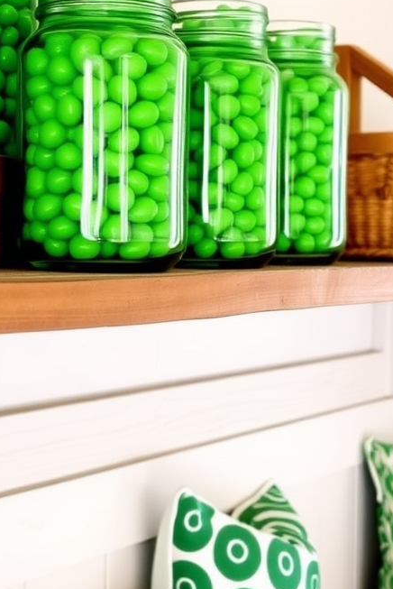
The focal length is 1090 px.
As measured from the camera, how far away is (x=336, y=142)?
3.18ft

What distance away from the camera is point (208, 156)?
804 mm

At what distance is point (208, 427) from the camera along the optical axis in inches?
52.2

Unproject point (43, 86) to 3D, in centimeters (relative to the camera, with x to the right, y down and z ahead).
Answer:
(-10, -13, 68)

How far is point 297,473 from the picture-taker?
1.50m

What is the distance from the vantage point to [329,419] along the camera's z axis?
1573 millimetres

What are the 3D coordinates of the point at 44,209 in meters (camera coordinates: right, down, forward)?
(-0.10, -0.05, 0.68)

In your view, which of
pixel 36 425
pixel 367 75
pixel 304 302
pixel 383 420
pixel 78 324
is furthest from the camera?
pixel 383 420

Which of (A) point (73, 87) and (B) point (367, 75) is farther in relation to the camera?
(B) point (367, 75)

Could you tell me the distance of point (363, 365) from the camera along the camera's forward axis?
5.50 ft

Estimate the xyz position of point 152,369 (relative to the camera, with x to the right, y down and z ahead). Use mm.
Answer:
(-50, 85, 1247)

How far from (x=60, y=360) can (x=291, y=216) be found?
319 millimetres

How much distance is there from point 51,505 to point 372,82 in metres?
0.66

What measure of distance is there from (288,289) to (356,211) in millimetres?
475

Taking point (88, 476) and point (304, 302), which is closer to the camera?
point (304, 302)

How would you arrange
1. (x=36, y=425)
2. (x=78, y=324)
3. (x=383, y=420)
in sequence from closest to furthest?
(x=78, y=324), (x=36, y=425), (x=383, y=420)

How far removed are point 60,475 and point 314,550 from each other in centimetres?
41

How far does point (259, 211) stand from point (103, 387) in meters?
0.42

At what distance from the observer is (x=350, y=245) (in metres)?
1.25

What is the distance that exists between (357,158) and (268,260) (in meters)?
0.42

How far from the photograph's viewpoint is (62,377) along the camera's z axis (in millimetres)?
1123

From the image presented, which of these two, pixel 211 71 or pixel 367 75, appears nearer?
pixel 211 71

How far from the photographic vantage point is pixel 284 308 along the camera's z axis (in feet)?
2.56
